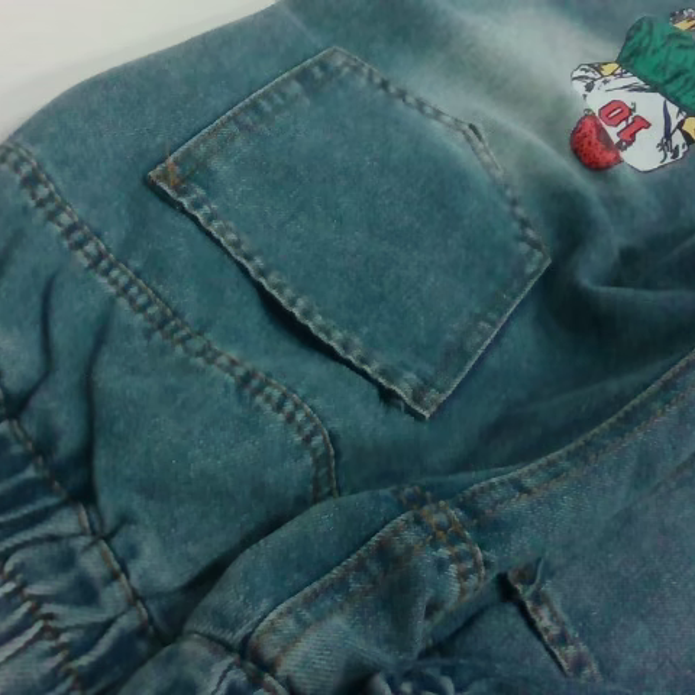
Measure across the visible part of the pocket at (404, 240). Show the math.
Physical size ≈ 12.3 cm
Edges: (250, 97), (498, 328)
Apparent size = √((498 − 250)² + (328 − 97)²) = 339 px
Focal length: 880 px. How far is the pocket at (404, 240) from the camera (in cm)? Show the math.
Distance = focal length × physical size / apparent size = 880 × 12.3 / 339 = 31.9 cm
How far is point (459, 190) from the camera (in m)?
0.35
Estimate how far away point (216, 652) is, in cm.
21.9
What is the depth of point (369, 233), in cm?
32.1
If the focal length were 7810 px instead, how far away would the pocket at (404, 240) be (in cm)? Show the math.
Distance = focal length × physical size / apparent size = 7810 × 12.3 / 339 = 283.4 cm
